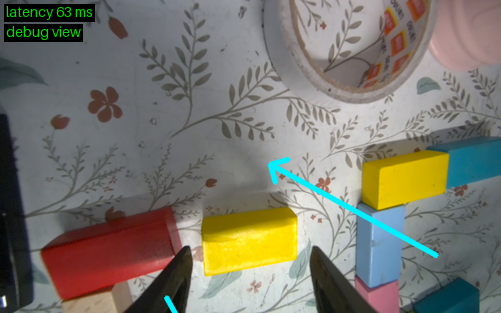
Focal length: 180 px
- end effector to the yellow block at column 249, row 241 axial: 1.0 centimeters
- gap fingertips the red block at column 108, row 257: 7.5 centimeters
